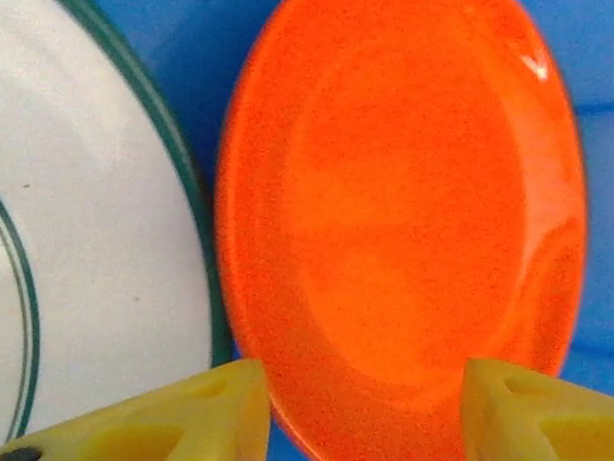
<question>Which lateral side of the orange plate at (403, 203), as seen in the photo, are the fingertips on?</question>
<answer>left</answer>
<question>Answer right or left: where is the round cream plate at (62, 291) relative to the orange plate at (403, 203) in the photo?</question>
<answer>left</answer>
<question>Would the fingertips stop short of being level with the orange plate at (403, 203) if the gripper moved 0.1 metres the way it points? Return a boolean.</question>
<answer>False</answer>
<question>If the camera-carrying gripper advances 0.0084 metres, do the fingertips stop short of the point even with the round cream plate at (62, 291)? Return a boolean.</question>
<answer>True</answer>
